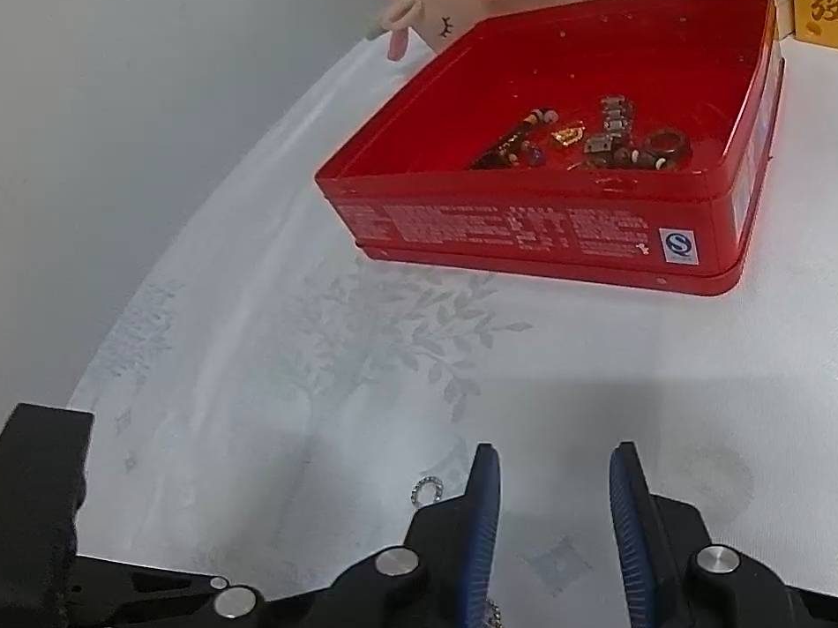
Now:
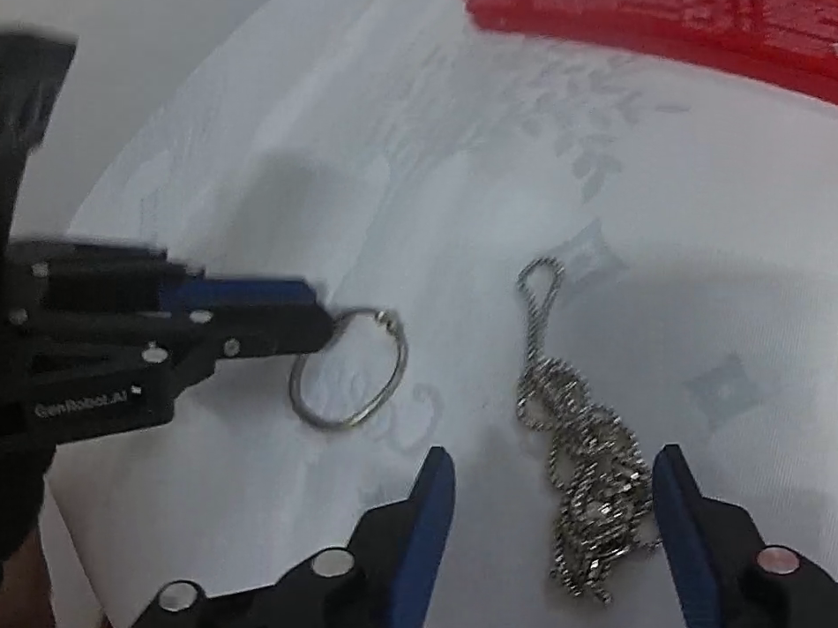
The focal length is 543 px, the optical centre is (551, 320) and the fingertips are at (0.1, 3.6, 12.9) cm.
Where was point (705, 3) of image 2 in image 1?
[528, 230]
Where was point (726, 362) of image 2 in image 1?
[560, 544]
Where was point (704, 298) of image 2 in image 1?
[543, 494]
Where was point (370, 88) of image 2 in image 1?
[288, 322]
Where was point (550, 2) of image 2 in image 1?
[415, 236]
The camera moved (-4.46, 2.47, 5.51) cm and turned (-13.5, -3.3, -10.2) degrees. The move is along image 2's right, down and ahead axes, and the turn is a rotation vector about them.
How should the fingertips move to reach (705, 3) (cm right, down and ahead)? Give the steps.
Same point in image 1: (528, 230)
Lens distortion: too large to triangulate
Depth by eye ≈ 18.2 cm
Right of the camera ≈ 6.1 cm
Down from the camera ≈ -12.5 cm
Offset = (right, down, depth) - fingertips = (6.1, -12.5, 18.2) - (0.1, 3.6, 12.9) = (6.0, -16.1, 5.3) cm
Would the fingertips close on that exact spot? no
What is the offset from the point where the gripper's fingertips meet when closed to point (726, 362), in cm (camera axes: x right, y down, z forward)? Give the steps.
Same point in image 1: (560, 544)
Lens distortion: small
With the camera's turn undone = (560, 544) rotated by (13.5, 3.3, 10.2) degrees = (563, 407)
Parallax in x = 563 - 726 = -163 px
Pixels from centre = 563 - 551 = 12 px
Depth = (focal length * move right - pixels from centre * move ahead) / parallax = (543 * (-4.46) - 12 * 5.51) / (-163) = (-2421.78 - 66.12) / (-163) = -2487.9 / (-163) = 15.3 cm
Right of the camera ≈ 5.1 cm
Down from the camera ≈ 1.2 cm
Offset = (right, down, depth) - fingertips = (5.1, 1.2, 15.3) - (0.1, 3.6, 12.9) = (5.0, -2.4, 2.4) cm
Would the fingertips close on that exact spot? no
